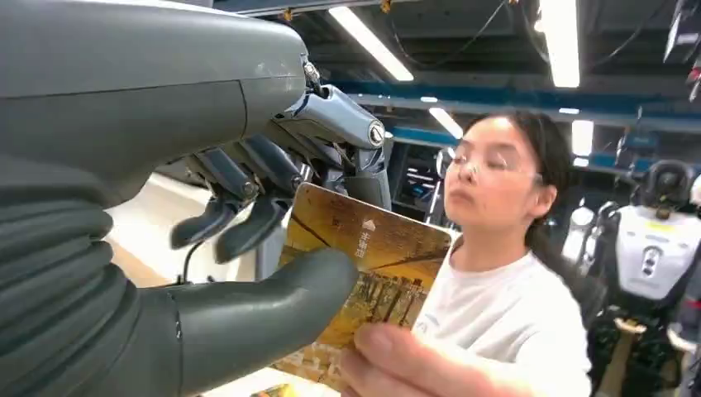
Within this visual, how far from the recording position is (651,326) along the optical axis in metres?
1.338

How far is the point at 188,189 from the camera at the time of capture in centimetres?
49.7
